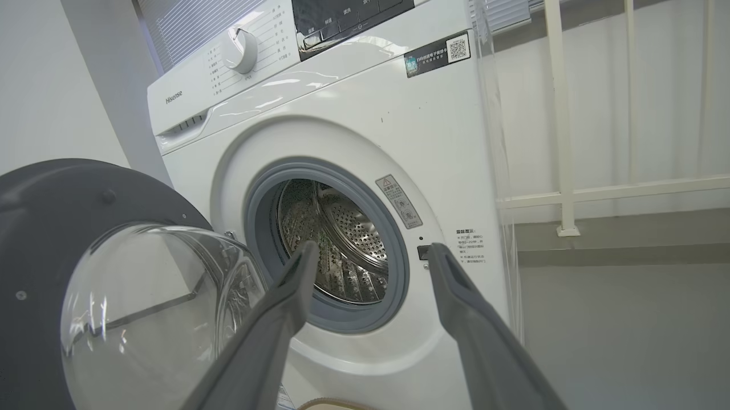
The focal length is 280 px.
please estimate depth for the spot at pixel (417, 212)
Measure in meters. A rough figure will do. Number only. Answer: 0.36
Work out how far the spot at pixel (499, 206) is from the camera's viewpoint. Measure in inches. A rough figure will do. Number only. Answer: 12
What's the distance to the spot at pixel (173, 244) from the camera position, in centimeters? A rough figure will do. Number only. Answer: 34
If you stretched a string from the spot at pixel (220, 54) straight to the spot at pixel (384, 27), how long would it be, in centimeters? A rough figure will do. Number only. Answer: 26
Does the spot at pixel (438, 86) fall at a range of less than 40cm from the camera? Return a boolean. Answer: true
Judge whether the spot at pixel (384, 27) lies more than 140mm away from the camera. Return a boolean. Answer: true
